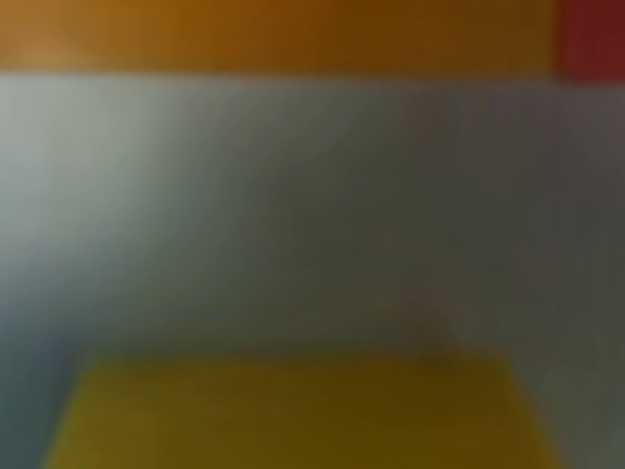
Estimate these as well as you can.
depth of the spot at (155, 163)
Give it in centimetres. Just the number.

12.4

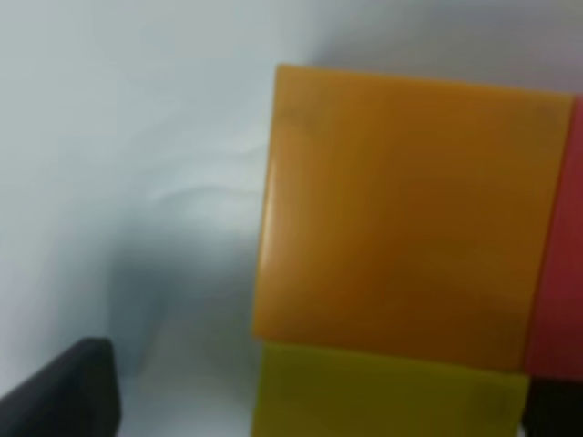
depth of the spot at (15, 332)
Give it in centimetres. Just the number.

12.8

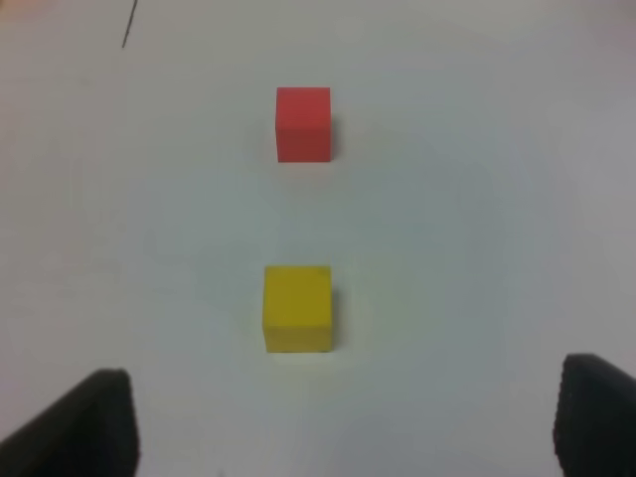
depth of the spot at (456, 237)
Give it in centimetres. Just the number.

42.7

